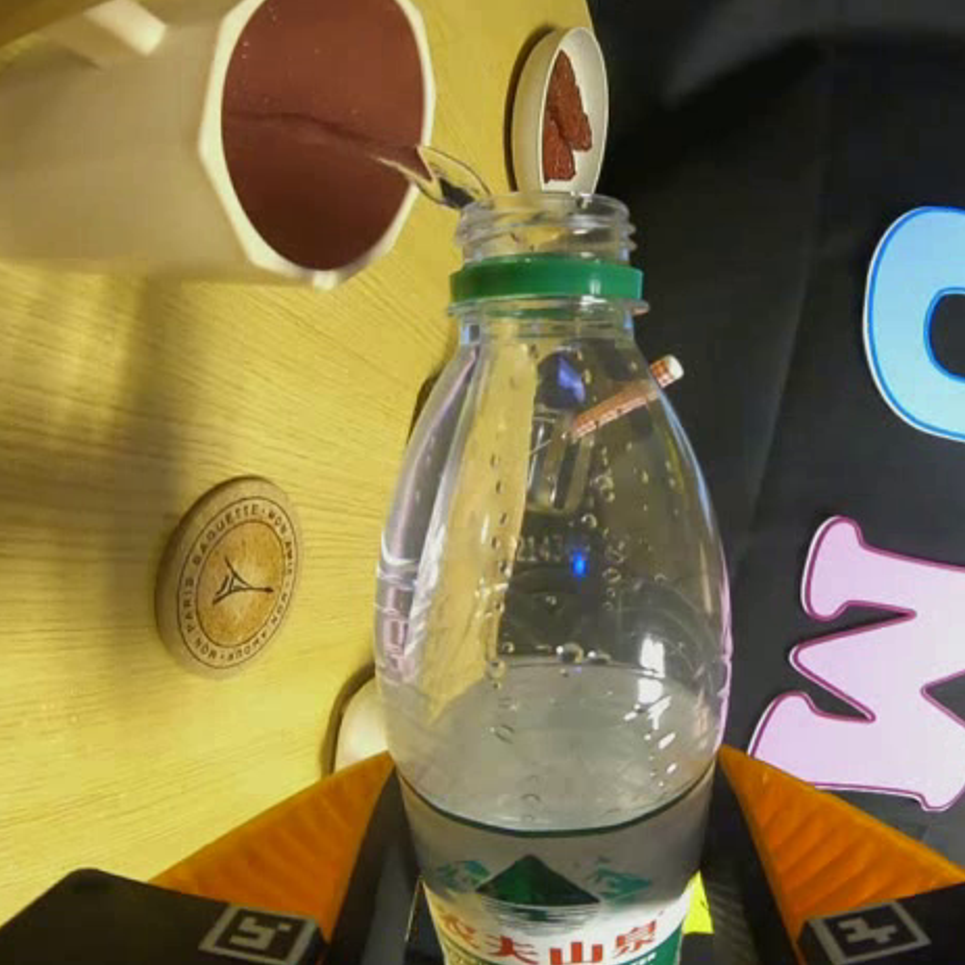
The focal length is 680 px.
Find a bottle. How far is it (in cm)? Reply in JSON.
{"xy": [553, 655], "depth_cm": 9.7}
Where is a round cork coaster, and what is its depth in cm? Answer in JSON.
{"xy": [228, 565], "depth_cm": 25.6}
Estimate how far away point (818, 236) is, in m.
0.68
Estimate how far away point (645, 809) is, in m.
0.10
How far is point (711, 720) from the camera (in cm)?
10.9
